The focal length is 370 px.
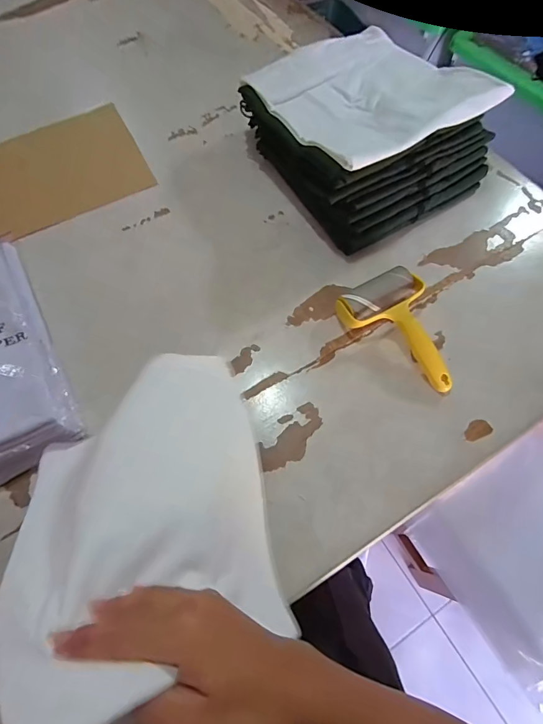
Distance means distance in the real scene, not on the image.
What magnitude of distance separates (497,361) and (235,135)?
0.619 m

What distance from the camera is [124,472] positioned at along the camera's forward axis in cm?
31.1

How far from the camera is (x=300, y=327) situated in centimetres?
53.1

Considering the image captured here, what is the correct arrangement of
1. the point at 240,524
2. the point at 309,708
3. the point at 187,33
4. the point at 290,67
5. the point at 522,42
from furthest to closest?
the point at 522,42, the point at 187,33, the point at 290,67, the point at 240,524, the point at 309,708

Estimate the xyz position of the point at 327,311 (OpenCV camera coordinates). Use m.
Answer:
(0.082, -0.074, 0.540)

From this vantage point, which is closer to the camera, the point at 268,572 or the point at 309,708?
the point at 309,708

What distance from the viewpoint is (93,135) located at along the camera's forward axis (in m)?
0.892

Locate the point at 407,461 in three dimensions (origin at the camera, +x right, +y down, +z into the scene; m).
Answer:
(0.162, 0.118, 0.440)

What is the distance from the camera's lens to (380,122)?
530mm

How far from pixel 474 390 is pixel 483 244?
251 mm

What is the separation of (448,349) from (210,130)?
0.600 metres

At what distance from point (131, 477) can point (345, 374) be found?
29.6 centimetres

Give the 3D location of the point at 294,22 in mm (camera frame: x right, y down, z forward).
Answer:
(54, -788, 855)

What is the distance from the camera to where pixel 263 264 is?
584 millimetres

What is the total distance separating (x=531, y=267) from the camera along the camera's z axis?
0.546 meters

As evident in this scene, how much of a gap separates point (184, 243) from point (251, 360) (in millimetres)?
257

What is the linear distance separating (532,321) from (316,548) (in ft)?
1.357

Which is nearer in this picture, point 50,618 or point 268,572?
point 50,618

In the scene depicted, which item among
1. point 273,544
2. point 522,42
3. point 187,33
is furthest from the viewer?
point 522,42

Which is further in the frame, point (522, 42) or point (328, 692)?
point (522, 42)

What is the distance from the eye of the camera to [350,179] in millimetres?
483

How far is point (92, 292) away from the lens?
585mm

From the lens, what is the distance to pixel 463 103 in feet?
1.635
